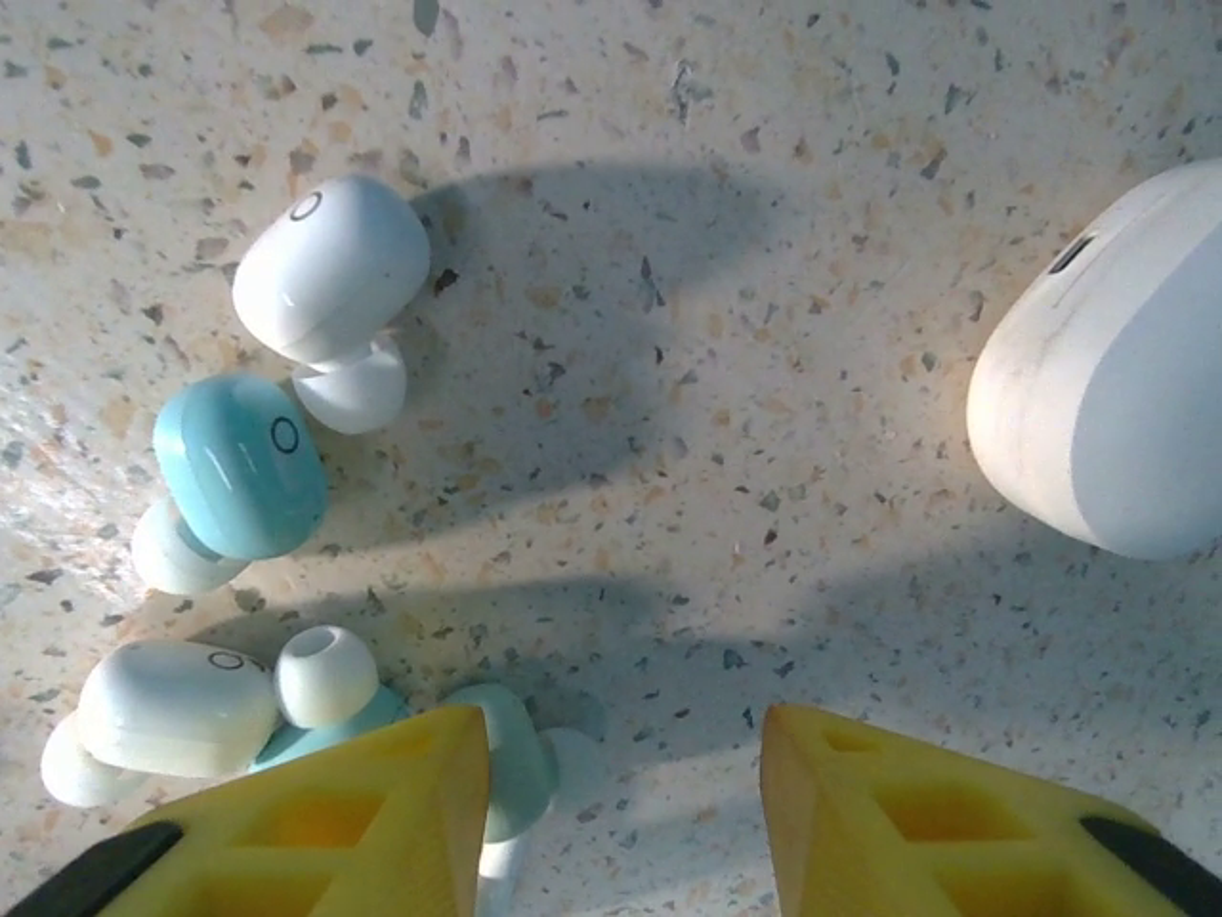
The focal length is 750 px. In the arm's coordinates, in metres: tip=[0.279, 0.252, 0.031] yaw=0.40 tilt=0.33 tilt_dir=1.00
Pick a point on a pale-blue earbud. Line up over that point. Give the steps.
Pale-blue earbud: at (510, 761)
Where the gripper would land: (587, 663)
Offset right in the image ≈ -0.013 m
Offset up in the image ≈ -0.008 m
Image right, in the arm's axes = (cos(yaw), sin(yaw)) = (cos(0.40), sin(0.40)) = (0.921, 0.389)
Image up, in the arm's axes = (-sin(yaw), cos(yaw)) = (-0.389, 0.921)
Move = offset right · image right + offset up · image up = -0.013 · (0.921, 0.389) + (-0.008) · (-0.389, 0.921) = (-0.009, -0.012) m
New position = tip + move = (0.279, 0.252) + (-0.009, -0.012) = (0.270, 0.240) m
Distance to move = √((-0.009)² + (-0.012)²) = 0.015 m
Lined up already (within 0.02 m)? 0.015 < 0.02, so yes
